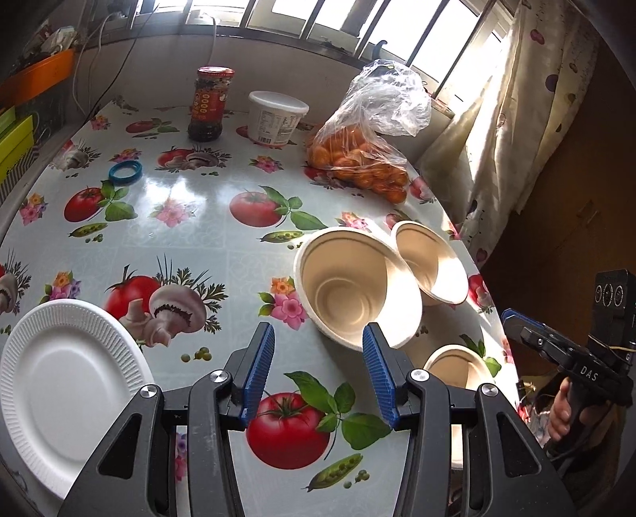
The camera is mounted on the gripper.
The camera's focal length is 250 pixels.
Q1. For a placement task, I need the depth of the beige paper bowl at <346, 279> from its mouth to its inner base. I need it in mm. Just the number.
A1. 47

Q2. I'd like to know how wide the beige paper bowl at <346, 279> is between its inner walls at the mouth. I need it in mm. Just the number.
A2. 119

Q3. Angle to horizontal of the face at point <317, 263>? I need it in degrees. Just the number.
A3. 57

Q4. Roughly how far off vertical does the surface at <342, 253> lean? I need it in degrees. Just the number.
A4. 30

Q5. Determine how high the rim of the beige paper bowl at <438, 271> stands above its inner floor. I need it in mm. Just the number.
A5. 46

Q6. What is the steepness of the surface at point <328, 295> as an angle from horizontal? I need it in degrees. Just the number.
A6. 6

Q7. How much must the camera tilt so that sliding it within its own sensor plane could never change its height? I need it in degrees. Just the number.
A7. 45

